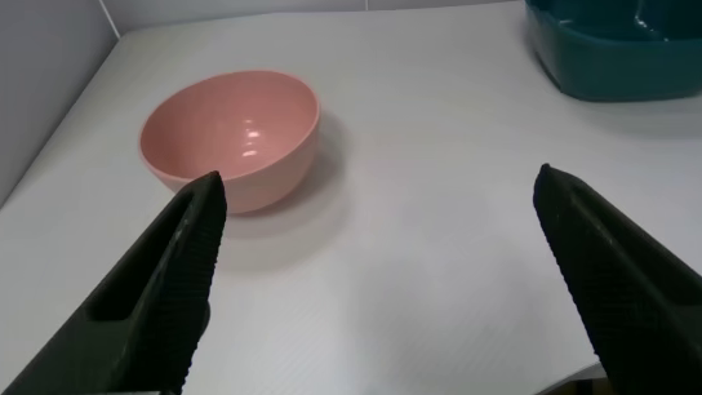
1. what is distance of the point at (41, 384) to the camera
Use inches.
2.5
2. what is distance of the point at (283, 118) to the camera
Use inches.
16.0
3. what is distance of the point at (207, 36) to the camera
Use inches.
24.6
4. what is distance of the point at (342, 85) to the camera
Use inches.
19.6
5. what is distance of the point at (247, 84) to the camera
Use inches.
15.7
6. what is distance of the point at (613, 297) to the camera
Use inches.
3.3
